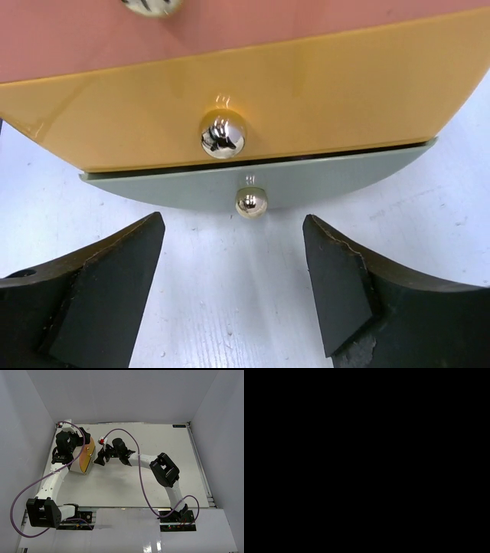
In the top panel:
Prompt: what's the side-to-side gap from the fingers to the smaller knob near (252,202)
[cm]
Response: right: 1.0 cm

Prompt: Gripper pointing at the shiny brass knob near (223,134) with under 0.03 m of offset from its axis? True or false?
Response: false

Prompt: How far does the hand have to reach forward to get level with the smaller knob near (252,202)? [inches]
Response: about 0.9 in

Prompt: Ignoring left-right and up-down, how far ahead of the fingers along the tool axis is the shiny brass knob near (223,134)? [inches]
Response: about 0.3 in

